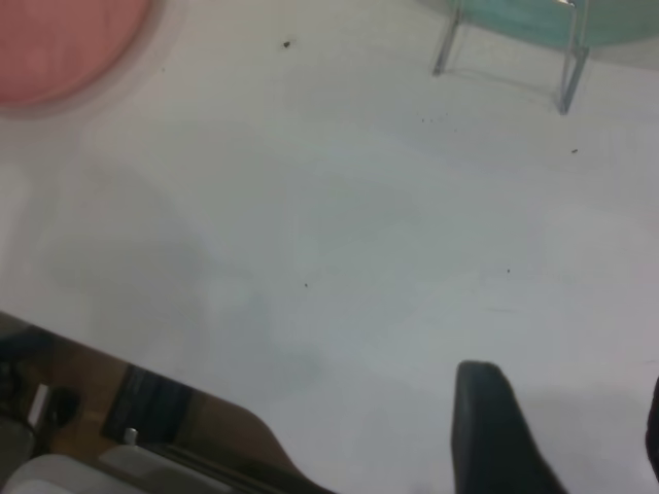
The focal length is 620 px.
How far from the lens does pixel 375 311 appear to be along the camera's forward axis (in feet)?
1.300

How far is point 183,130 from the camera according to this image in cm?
45.3

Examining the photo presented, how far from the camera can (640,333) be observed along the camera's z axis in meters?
0.365

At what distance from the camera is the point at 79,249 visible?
446 mm

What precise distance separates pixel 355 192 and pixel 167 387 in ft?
3.151

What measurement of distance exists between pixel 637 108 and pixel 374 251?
0.187 m

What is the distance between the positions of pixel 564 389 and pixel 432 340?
0.079m

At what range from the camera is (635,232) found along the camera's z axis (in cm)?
37.8

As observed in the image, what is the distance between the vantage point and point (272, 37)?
17.98 inches

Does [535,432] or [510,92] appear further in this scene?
[510,92]

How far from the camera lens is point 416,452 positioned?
0.372 meters

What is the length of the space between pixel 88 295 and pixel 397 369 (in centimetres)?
21.9

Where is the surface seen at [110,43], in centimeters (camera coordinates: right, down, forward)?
(-16.0, -15.6, 47.3)

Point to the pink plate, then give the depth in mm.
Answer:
[58, 40], 482 mm

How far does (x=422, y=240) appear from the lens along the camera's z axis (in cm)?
40.1

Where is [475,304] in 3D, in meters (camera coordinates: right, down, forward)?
(0.093, 0.032, 0.386)

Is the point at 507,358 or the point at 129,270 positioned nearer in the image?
the point at 507,358

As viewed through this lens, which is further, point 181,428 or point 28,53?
point 181,428
